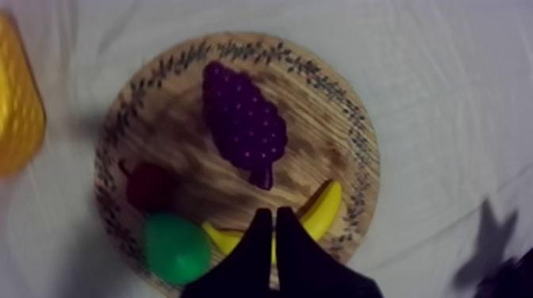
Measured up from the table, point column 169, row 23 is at 0 mm.
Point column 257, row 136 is 51 mm above the table.
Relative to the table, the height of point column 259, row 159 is 48 mm.
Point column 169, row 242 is 59 mm above the table.
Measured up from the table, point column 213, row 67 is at 32 mm.
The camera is 336 mm above the table.
